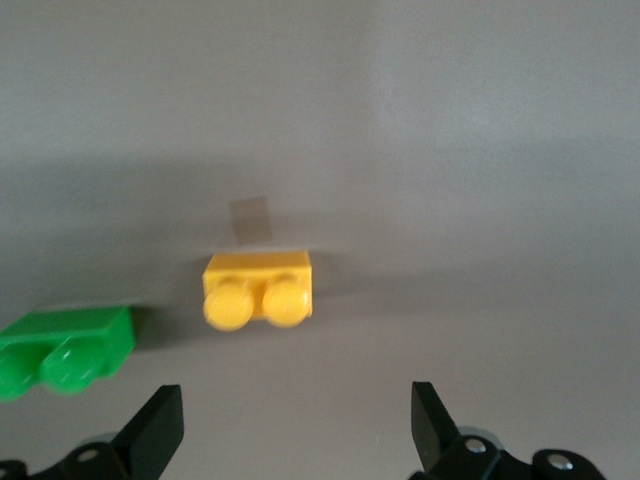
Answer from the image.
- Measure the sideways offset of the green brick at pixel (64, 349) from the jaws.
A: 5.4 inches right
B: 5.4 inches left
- B
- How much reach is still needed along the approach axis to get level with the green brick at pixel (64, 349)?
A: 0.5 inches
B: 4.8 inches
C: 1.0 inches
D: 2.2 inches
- D
